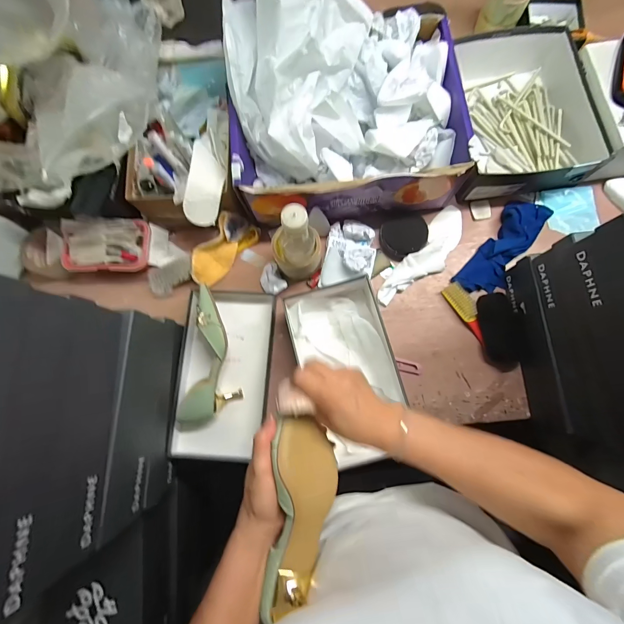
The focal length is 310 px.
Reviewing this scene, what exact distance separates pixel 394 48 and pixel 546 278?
0.474 m

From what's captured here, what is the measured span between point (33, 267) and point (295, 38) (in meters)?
0.650

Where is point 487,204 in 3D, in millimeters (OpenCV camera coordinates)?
(364, -222, 636)

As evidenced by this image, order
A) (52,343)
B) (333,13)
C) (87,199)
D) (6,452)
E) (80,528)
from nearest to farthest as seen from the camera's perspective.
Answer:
(6,452) → (52,343) → (80,528) → (333,13) → (87,199)

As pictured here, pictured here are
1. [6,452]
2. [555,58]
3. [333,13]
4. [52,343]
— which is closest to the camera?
[6,452]

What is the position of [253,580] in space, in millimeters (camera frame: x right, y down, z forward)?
(-56, 263, 308)

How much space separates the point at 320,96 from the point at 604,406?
0.625 m

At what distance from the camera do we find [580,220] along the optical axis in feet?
2.019

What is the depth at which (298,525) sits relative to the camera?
32.0cm

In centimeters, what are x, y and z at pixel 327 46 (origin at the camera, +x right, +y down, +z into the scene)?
(2.6, -41.2, 49.1)

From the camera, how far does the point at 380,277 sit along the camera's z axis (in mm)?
632

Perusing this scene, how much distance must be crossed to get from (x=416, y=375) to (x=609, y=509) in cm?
34.2

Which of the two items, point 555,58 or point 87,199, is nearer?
point 87,199

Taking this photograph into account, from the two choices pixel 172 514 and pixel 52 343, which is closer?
pixel 52 343

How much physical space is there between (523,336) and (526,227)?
22.2cm

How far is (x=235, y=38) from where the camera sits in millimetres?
480

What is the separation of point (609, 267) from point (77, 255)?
2.834ft

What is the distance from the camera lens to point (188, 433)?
597 millimetres

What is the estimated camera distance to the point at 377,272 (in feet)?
2.055

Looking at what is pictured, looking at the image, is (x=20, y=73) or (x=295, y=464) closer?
(x=295, y=464)

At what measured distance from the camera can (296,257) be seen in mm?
571

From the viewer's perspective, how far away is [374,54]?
55.2cm

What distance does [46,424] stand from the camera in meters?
0.322
